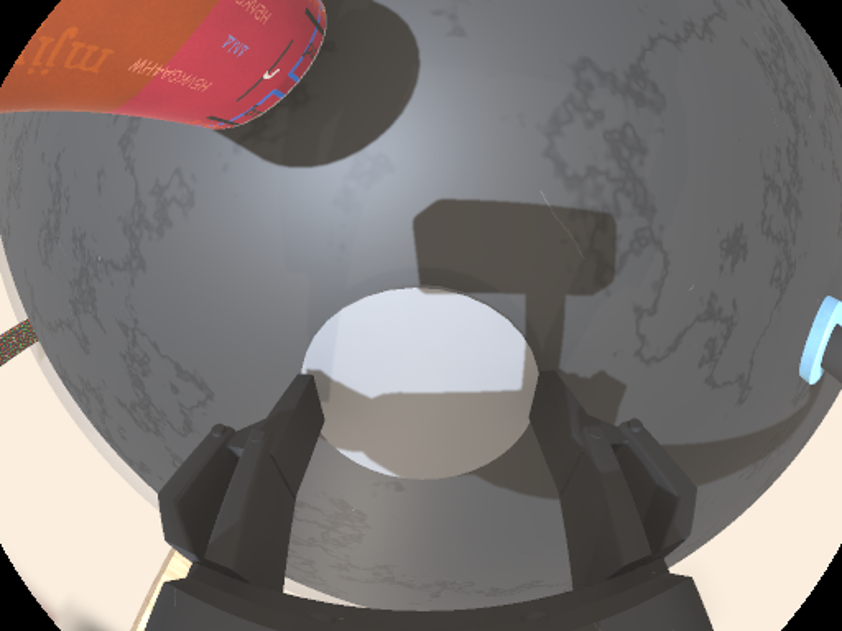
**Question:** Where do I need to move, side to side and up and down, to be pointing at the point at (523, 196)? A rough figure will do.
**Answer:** 0.03 metres right, 0.07 metres up

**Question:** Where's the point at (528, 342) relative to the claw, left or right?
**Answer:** Right

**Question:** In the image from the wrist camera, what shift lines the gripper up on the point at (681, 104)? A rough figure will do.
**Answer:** 0.10 metres right, 0.13 metres up

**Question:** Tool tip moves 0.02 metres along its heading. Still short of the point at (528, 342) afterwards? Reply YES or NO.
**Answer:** NO

